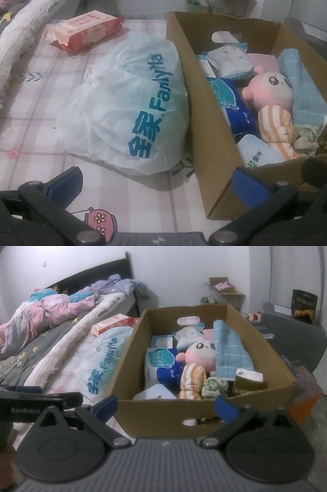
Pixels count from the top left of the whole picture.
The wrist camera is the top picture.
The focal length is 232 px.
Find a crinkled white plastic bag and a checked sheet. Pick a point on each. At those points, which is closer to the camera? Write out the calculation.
Crinkled white plastic bag: at (130, 101), depth ~ 26.8 cm
Checked sheet: at (31, 95), depth ~ 40.9 cm
Depths: 26.8 < 40.9
Closer: crinkled white plastic bag
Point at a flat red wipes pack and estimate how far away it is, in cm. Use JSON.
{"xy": [86, 29], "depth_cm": 52.6}
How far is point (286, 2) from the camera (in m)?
1.46
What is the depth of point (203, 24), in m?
0.48
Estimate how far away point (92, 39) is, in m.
0.55
